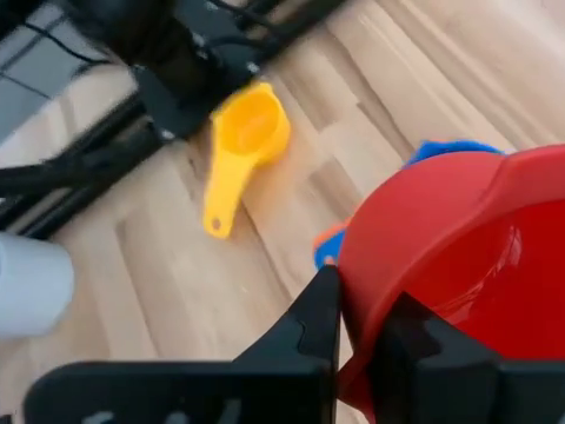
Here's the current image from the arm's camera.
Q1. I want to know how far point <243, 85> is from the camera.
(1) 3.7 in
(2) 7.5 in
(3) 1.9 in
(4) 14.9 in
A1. 4

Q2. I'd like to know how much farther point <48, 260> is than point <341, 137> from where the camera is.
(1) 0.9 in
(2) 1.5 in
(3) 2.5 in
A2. 3

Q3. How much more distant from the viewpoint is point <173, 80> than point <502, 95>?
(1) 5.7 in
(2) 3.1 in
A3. 2

